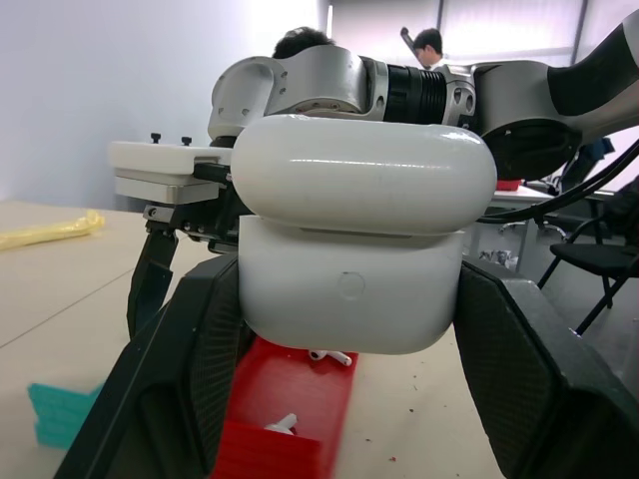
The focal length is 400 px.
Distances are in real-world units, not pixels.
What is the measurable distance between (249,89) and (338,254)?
0.185 m

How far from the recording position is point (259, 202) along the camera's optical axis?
7.9 centimetres

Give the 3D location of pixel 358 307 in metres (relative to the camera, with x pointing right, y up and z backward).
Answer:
(0.009, -0.014, -0.084)

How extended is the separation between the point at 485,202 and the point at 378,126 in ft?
0.085

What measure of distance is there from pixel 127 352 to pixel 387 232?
0.052 meters

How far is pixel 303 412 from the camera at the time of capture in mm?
267

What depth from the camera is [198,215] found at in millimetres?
212

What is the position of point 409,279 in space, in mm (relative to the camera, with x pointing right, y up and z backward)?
(19, -8, -82)

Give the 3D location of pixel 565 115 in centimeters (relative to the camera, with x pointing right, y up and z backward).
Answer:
(16.3, 8.4, -25.6)

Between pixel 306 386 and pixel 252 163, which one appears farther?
pixel 306 386

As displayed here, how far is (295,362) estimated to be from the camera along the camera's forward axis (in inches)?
12.46

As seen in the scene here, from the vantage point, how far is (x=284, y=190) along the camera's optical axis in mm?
75

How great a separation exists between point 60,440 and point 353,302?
0.239 m

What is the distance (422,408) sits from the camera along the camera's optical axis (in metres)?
0.303

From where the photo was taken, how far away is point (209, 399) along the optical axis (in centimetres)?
6.8

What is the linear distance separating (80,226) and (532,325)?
0.717m

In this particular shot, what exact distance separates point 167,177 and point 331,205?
135mm

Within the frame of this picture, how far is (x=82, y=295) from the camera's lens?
17.34 inches

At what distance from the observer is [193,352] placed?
6.2 cm

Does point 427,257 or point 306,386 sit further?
point 306,386

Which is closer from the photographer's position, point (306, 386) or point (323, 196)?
point (323, 196)
